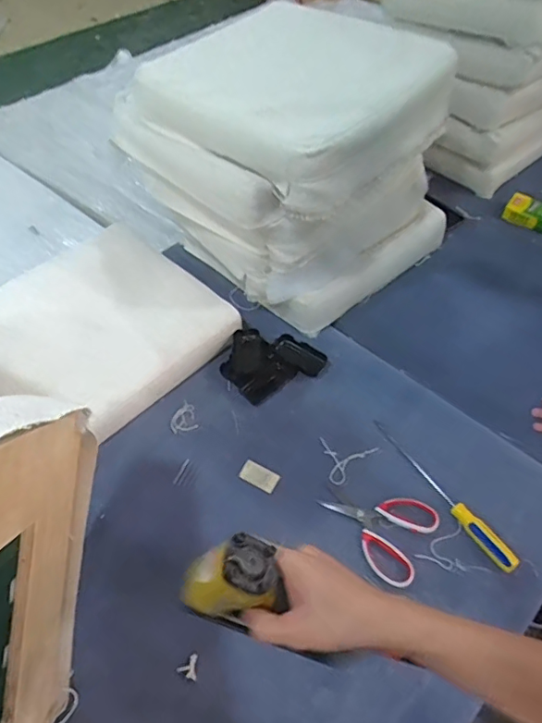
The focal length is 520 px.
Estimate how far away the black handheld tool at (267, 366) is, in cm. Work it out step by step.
Edge pixels: (220, 366), (326, 366)
Real size parallel to the image plane ≈ 20.4 cm
Size in the image = 326 - 220 = 106 px
Depth = focal length * real size / size in the image = 520 * 20.4 / 106 = 100.1 cm
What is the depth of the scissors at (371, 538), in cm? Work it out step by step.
Edge pixels: (321, 507), (431, 507)
Real size parallel to the image plane ≈ 17.1 cm
Size in the image = 431 - 321 = 110 px
Depth = focal length * real size / size in the image = 520 * 17.1 / 110 = 80.8 cm
